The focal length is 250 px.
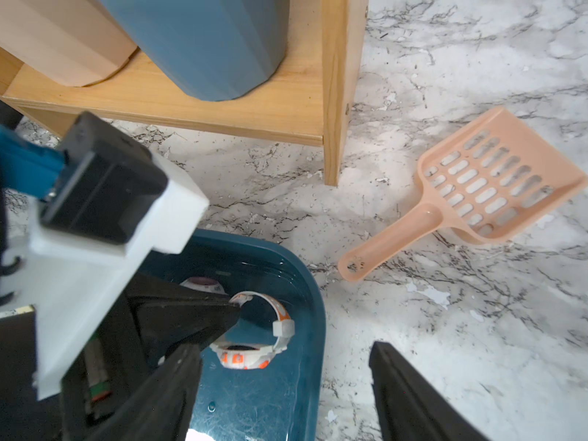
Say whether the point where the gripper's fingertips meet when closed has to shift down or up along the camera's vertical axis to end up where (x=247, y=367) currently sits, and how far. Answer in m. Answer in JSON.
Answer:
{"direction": "down", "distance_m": 0.036}

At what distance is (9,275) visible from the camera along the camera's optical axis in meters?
0.071

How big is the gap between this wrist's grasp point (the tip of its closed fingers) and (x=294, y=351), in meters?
0.123

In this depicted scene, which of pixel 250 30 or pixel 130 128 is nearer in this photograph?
pixel 250 30

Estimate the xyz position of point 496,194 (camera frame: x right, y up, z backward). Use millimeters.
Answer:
(176, 21, -230)

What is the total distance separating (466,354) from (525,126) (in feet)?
0.595

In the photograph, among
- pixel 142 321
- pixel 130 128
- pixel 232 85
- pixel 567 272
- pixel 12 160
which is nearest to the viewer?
pixel 12 160

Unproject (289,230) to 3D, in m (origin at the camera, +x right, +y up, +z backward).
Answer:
(-0.006, -0.009, -0.242)

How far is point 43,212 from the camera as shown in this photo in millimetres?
66

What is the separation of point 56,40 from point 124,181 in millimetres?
207

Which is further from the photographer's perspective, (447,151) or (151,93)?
(447,151)

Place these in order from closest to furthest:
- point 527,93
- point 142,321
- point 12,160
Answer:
point 12,160 → point 142,321 → point 527,93

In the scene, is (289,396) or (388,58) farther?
(388,58)

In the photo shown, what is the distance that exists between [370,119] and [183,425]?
0.276m

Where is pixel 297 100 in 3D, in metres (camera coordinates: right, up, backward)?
(0.002, 0.087, -0.193)

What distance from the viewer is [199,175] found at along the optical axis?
0.273m

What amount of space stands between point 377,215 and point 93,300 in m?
0.217

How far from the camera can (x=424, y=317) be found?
0.682ft

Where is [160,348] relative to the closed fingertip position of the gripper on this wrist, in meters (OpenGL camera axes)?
(-0.056, -0.006, -0.015)

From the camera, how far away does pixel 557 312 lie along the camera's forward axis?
200 millimetres

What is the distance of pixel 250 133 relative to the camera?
0.645 ft

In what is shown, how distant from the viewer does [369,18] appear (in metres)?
0.314

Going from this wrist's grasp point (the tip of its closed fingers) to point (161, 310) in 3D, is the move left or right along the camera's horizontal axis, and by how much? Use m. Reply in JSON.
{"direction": "left", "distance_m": 0.059}

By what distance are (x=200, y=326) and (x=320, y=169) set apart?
0.182 metres

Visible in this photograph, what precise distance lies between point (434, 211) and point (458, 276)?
54 mm

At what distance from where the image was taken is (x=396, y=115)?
267 mm

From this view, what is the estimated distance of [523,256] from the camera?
0.214m
